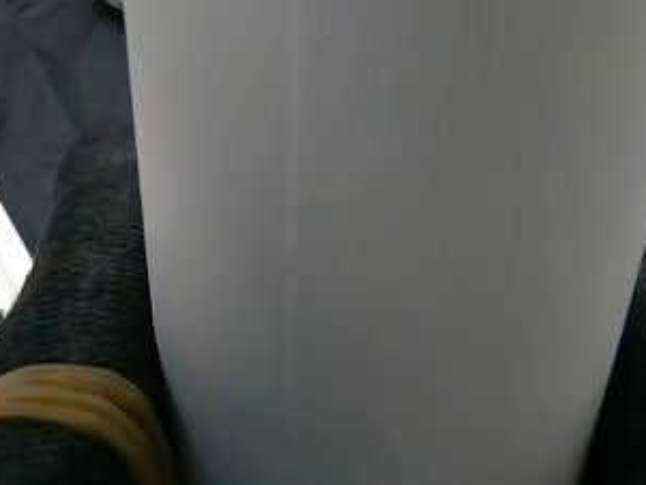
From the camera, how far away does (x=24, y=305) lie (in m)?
0.062

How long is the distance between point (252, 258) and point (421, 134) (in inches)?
0.51

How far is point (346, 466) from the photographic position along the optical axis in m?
0.060

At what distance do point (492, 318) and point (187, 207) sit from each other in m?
0.020

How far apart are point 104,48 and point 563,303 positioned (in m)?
0.421

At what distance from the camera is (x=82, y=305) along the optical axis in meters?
0.061

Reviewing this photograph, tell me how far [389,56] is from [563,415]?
0.090 ft

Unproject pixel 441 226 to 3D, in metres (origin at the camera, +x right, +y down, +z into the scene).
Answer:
(0.007, -0.001, 0.053)

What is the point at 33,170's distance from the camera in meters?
0.350

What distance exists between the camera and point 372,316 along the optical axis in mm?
54

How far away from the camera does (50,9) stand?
482 millimetres

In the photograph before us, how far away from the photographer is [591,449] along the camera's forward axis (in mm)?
69

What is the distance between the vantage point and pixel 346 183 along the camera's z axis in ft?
0.174

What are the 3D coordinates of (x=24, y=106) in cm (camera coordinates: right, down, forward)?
(-13.9, -6.3, 39.3)

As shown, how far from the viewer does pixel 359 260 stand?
53mm

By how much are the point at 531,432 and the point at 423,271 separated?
0.050 ft

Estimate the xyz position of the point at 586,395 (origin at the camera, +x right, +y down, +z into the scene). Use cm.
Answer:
(1.8, 1.0, 6.3)
